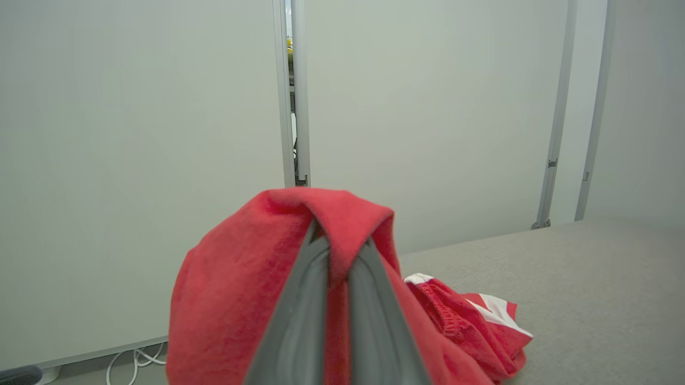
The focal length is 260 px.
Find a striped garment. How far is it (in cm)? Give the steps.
Pixel: (471, 326)
Opposite edges: (436, 278), (525, 362)
Size in the image = √((525 - 436)² + (362 - 278)²) = 122 px
True size ≈ 12.9 cm
Distance = focal length × true size / size in the image = 260 × 12.9 / 122 = 27.5 cm
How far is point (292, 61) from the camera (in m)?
0.69
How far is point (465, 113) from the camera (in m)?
0.90
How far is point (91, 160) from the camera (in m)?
0.58
